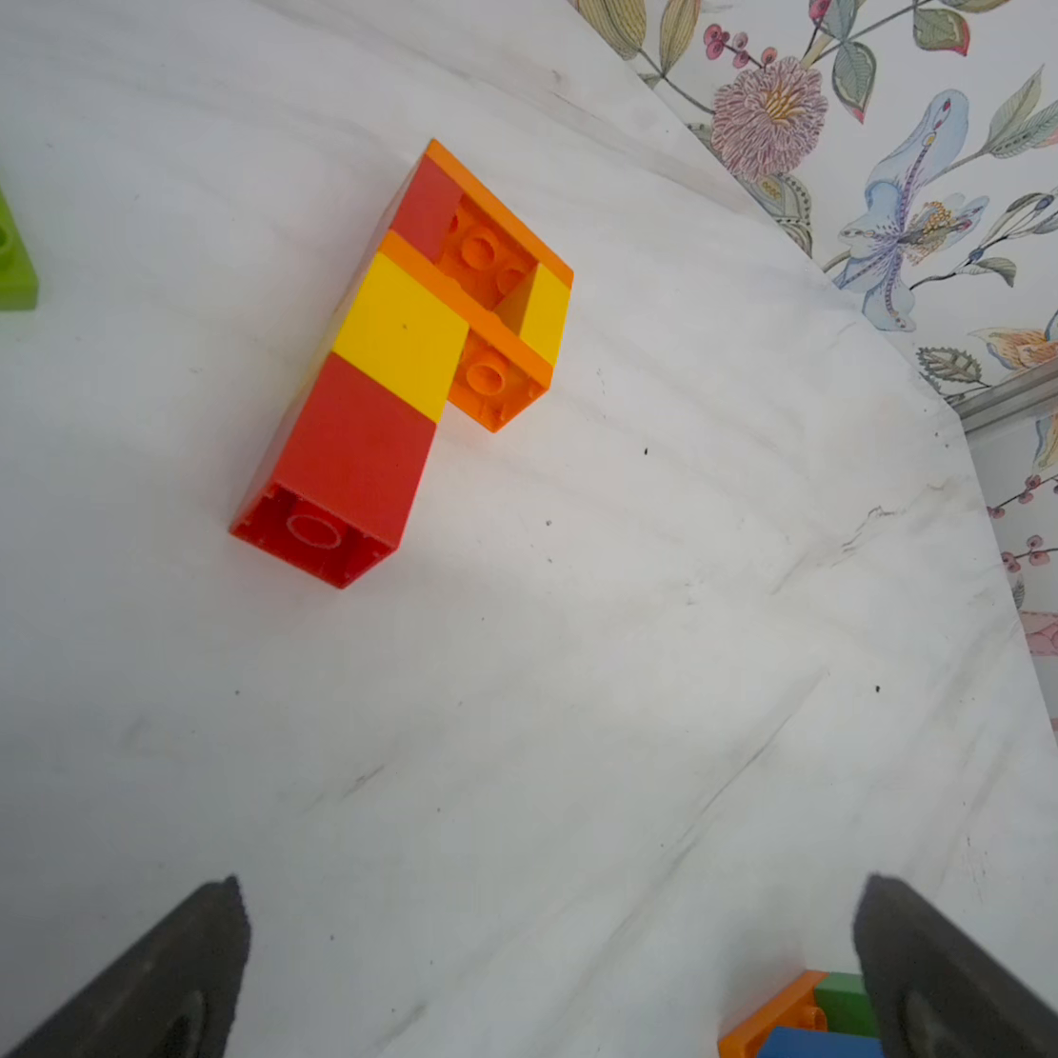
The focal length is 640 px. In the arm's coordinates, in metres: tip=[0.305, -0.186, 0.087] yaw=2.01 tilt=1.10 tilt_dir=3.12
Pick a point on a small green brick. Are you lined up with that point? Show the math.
Small green brick: pixel (845, 1006)
Going straight down, the gripper lands at: (333, 910)
Offset right in the image ≈ 0.180 m
Offset up in the image ≈ -0.031 m
Image right, in the arm's axes = (cos(yaw), sin(yaw)) = (cos(2.01), sin(2.01)) = (-0.425, 0.905)
Image up, in the arm's axes = (-sin(yaw), cos(yaw)) = (-0.905, -0.425)
Move = offset right * image right + offset up * image up = 0.180 * (-0.425, 0.905) + (-0.031) * (-0.905, -0.425) = (-0.048, 0.176) m
Goal = tip + move = (0.305, -0.186) + (-0.048, 0.176) = (0.257, -0.010) m
Length of the move = sqrt((-0.048)^2 + 0.176^2) = 0.182 m
Lined up (within 0.02 m)? 0.182 >= 0.02, so no
